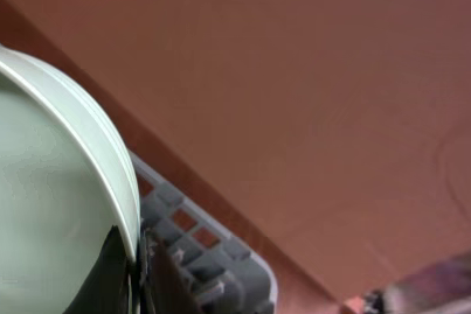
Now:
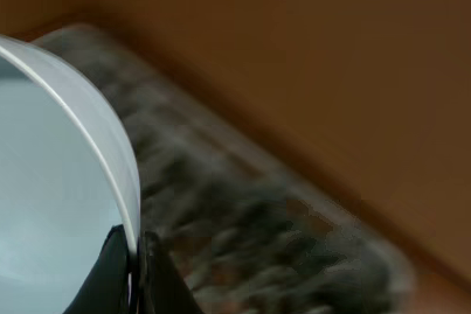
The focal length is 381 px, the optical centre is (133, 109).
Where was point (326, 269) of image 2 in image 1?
[214, 285]
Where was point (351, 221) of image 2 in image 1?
[234, 233]
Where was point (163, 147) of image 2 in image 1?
hidden
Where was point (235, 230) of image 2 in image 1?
hidden
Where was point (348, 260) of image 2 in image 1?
[233, 274]
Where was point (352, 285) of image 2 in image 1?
[237, 299]
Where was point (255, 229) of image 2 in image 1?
hidden
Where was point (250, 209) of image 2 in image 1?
hidden
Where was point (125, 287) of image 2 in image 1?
on the gripper
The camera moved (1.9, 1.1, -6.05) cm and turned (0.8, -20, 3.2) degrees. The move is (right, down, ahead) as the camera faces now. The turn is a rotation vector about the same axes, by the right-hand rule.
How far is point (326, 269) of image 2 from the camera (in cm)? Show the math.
In image 1: (214, 285)
Lens distortion: small
Without the rotation = (214, 285) rotated by (-0.8, 20, -3.2) degrees = (385, 311)
Disparity in x = 385 - 326 = 59 px
Pixels from centre = 385 - 133 = 252 px
Depth = (focal length * move right - pixels from centre * move ahead) / disparity = (381 * 1.9 - 252 * (-6.05)) / 59 = (723.9 - (-1524.6)) / 59 = 2248.5 / 59 = 38.1 cm
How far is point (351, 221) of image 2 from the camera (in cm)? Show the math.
In image 1: (234, 233)
Lens distortion: small
Without the rotation = (234, 233) rotated by (-0.8, 20, -3.2) degrees = (408, 251)
Disparity in x = 408 - 351 = 57 px
Pixels from centre = 408 - 133 = 275 px
Depth = (focal length * move right - pixels from centre * move ahead) / disparity = (381 * 1.9 - 275 * (-6.05)) / 57 = (723.9 - (-1663.75)) / 57 = 2387.65 / 57 = 41.9 cm
